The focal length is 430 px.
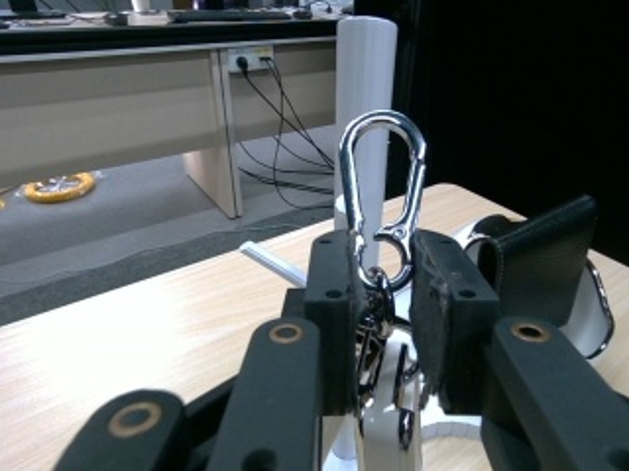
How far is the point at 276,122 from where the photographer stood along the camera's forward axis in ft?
5.687

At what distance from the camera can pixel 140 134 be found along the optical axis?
4.952 ft

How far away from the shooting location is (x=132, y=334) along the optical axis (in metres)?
0.384

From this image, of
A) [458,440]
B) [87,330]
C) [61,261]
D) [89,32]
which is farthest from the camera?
[61,261]

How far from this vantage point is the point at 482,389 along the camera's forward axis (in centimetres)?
7.7

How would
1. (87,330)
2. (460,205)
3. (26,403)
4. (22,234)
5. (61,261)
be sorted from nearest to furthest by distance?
(26,403), (87,330), (460,205), (61,261), (22,234)

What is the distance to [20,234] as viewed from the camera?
1.837 m

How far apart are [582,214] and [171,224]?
1.832 meters

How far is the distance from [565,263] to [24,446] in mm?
386

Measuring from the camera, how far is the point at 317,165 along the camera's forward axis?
91.31 inches

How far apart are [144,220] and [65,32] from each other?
878 millimetres

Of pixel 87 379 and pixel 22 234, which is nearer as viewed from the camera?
pixel 87 379

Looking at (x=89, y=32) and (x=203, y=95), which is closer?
(x=89, y=32)

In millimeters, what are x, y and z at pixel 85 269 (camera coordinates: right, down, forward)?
(-844, 127, 1646)

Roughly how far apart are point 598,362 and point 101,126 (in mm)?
1512

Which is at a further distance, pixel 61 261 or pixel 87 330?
pixel 61 261

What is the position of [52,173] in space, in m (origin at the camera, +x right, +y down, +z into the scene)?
(-0.842, -0.200, 1.438)

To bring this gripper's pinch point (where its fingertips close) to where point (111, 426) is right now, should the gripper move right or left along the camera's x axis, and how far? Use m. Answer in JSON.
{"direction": "left", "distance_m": 0.045}

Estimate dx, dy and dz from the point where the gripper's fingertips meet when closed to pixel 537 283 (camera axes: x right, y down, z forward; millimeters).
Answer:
(135, 26, 169)

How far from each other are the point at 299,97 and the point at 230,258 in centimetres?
138.0

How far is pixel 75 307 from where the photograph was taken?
415 mm

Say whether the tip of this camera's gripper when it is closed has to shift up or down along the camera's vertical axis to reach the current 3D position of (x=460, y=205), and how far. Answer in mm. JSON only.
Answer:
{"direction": "up", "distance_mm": 50}

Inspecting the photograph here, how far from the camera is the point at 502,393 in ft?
0.228

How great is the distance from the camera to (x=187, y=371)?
347mm

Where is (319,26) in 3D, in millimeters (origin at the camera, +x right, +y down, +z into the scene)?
(21, -789, 1605)

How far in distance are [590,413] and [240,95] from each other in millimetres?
1684

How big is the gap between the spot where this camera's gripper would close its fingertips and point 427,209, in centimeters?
48.5
